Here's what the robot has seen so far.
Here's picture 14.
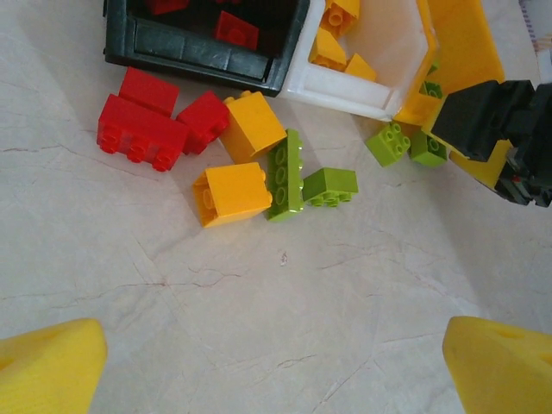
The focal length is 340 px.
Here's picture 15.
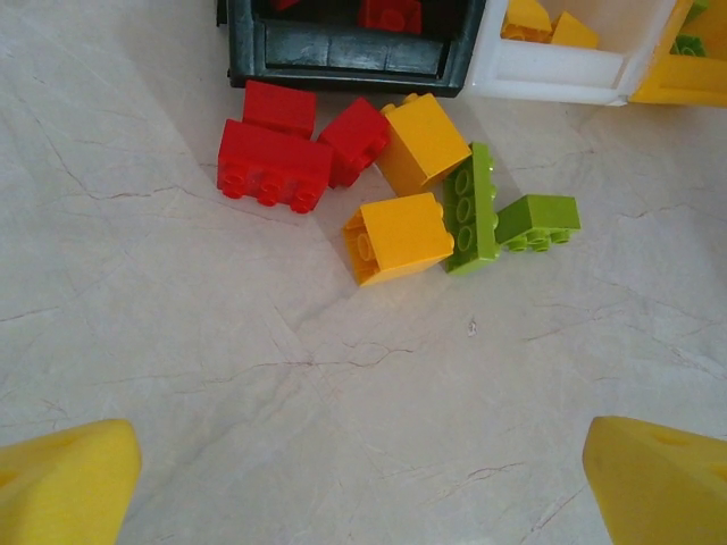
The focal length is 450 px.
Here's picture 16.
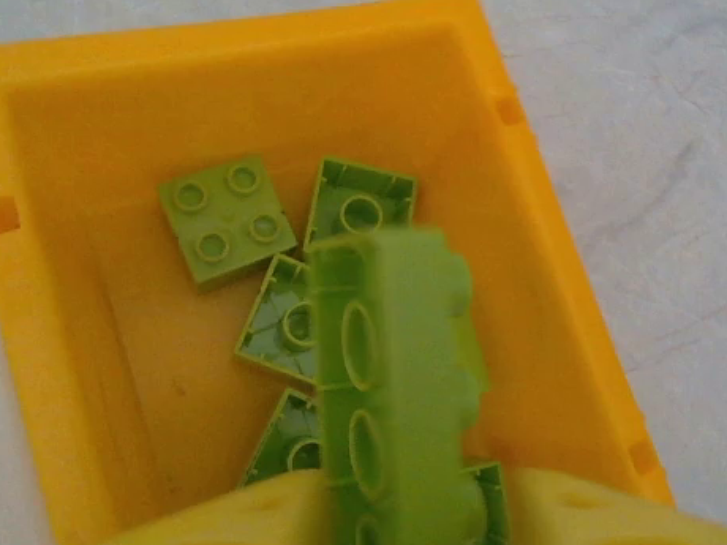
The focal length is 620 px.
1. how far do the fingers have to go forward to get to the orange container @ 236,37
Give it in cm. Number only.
7.5
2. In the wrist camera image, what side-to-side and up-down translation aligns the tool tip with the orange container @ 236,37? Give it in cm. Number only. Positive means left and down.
4.0, -5.8
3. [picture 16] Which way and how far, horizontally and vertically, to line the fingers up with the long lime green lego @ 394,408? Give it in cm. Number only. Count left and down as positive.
0.3, -2.6
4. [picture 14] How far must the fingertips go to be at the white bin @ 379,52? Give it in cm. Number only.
30.5
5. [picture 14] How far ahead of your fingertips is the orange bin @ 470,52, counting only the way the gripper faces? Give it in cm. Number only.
32.9
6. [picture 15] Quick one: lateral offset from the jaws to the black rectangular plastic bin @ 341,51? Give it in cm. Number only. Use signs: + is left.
0.8
